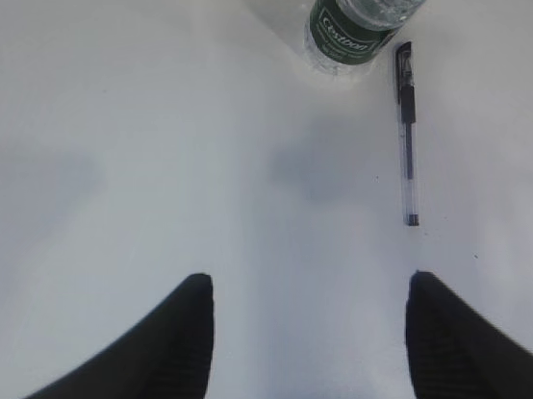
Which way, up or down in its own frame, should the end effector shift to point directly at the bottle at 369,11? up
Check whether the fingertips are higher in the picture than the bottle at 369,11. no
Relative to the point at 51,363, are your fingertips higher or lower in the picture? higher
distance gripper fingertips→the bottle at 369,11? approx 0.220 m
